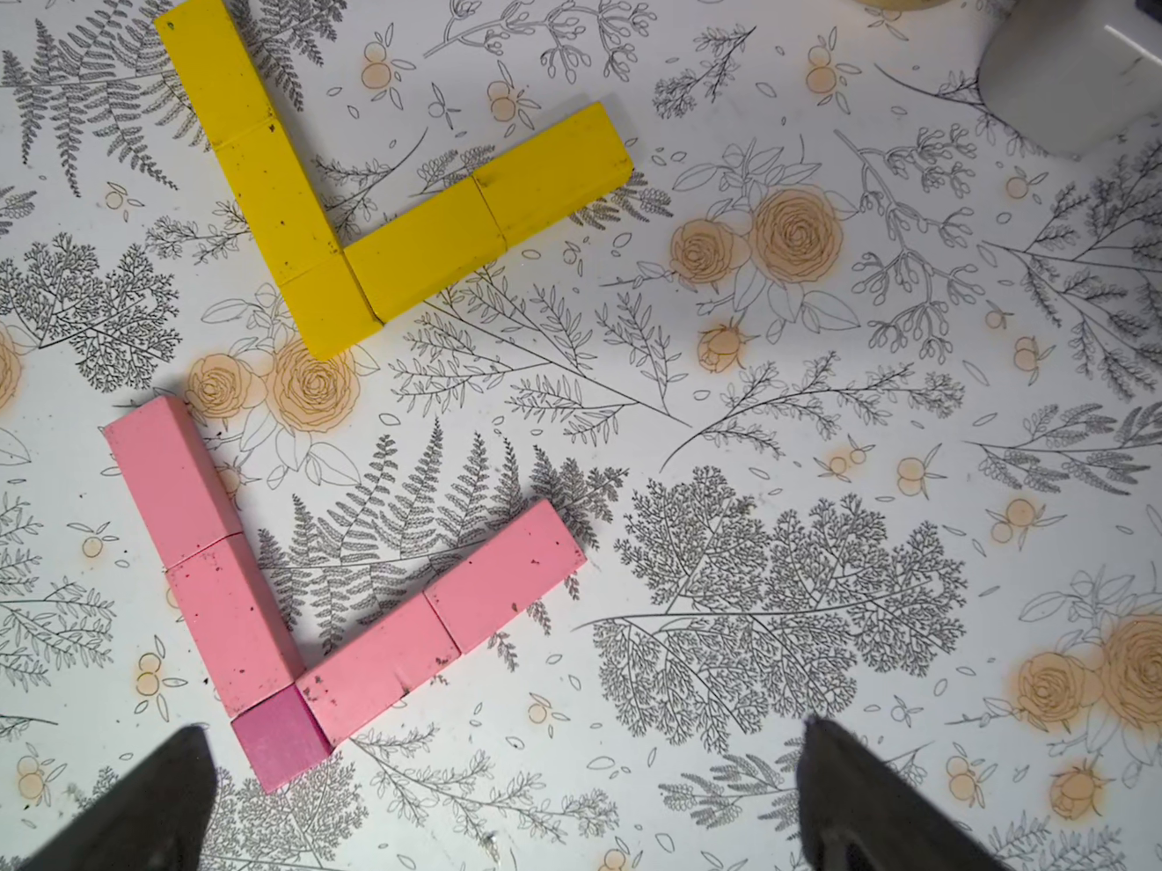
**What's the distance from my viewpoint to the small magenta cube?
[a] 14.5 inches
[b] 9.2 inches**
b

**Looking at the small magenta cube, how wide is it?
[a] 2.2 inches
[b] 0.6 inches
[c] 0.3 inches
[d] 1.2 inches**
d

